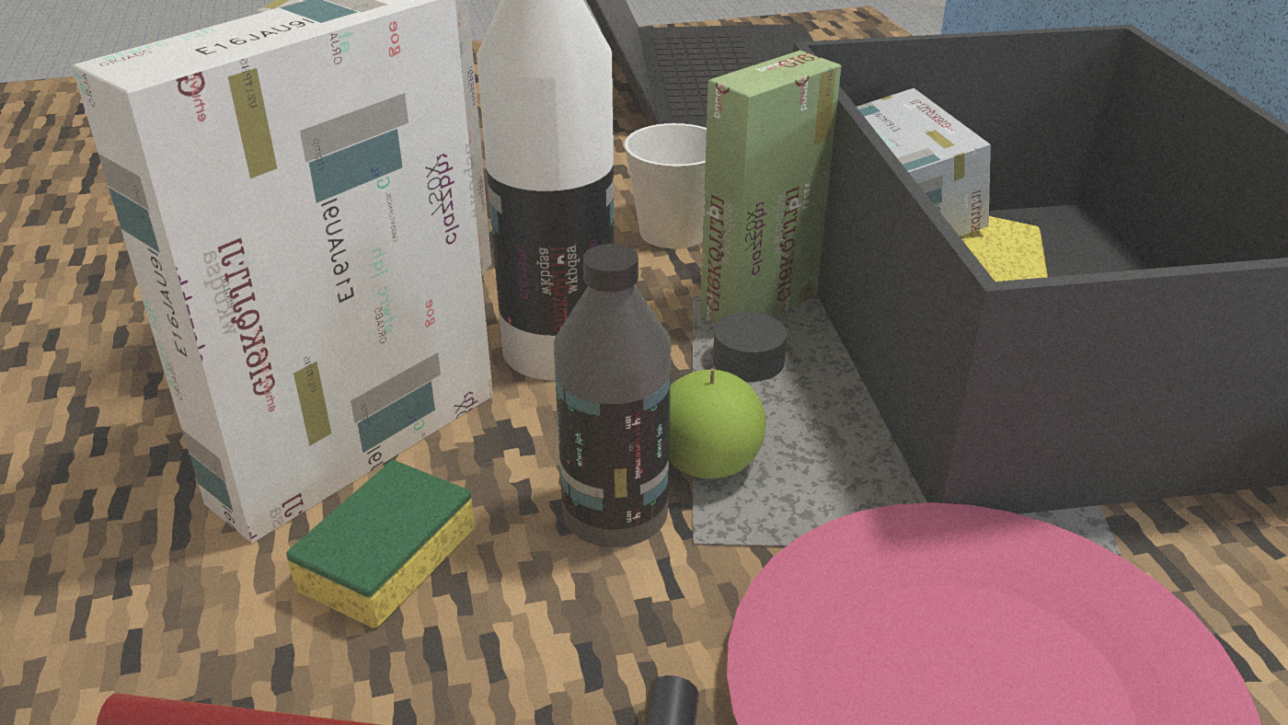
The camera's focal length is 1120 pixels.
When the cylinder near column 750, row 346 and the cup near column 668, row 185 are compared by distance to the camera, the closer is the cylinder.
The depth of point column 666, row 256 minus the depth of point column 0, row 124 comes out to -0.234 m.
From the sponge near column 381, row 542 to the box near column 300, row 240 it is 0.178 m.
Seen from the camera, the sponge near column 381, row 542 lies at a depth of 0.643 m.
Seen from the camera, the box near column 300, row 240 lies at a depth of 0.627 m.
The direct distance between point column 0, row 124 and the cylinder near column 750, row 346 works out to 0.908 m.
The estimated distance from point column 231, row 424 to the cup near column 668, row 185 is 0.439 m.
